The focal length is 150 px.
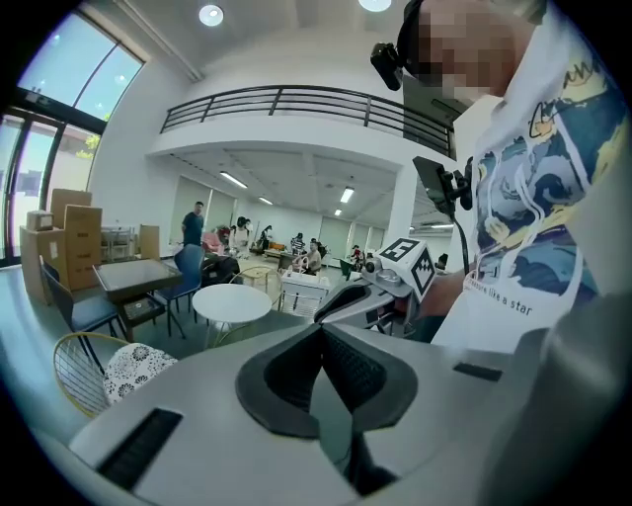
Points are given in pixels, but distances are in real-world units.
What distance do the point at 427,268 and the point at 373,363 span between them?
206 millimetres

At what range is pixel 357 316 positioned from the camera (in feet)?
0.575

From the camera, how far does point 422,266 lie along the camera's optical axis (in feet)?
0.648

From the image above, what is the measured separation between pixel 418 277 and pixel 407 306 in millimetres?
46

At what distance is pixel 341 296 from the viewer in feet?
0.750

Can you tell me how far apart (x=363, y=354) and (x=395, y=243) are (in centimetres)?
21.7

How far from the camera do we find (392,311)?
19.3 cm

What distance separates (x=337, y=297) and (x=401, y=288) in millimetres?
96

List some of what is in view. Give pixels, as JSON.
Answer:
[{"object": "round white table", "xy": [230, 302]}, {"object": "black-and-white patterned cushion", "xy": [122, 368]}]

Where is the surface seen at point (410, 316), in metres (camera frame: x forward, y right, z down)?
(0.193, 0.139, 0.096)

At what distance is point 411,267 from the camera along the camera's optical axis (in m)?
0.188

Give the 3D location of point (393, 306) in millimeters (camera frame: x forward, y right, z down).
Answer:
(193, 108, 77)

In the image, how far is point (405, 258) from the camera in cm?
20.2

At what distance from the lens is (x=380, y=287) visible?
20.4 cm

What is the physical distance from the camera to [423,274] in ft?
0.651
